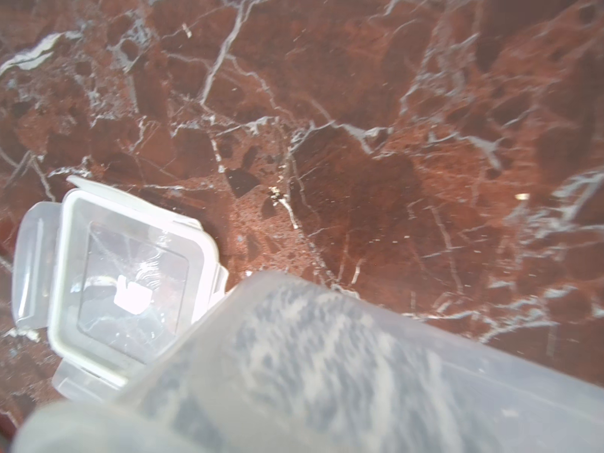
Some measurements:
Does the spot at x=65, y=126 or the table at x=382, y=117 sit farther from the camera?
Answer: I think the spot at x=65, y=126.
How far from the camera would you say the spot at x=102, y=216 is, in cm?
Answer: Looks like 25.7 centimeters.
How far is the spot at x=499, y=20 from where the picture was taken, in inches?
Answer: The depth is 6.7 inches.
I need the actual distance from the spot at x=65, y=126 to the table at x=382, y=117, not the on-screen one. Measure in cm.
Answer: Around 30.5 centimeters.
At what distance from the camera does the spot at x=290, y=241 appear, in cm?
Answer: 21.7 centimeters from the camera.
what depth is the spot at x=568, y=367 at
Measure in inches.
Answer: Close to 7.1 inches.
